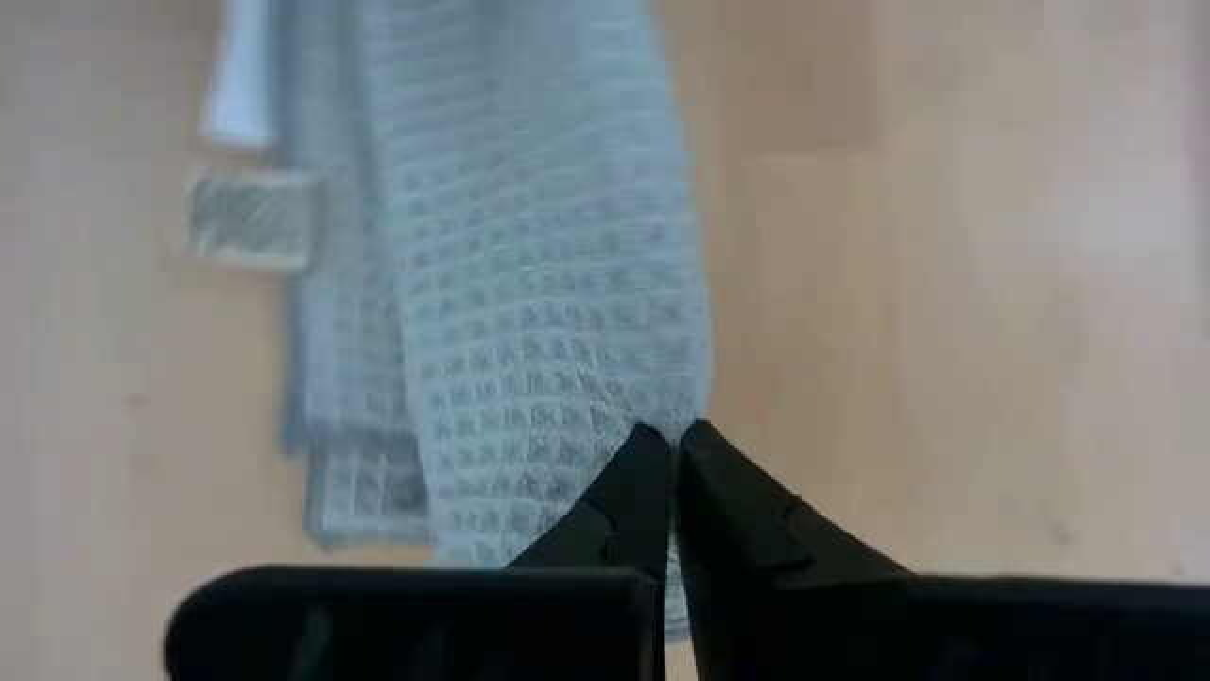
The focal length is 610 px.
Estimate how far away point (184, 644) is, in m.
0.038
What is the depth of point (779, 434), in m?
0.171
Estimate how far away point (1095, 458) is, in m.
0.174
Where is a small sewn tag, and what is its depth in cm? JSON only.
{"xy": [254, 207], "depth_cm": 16.8}
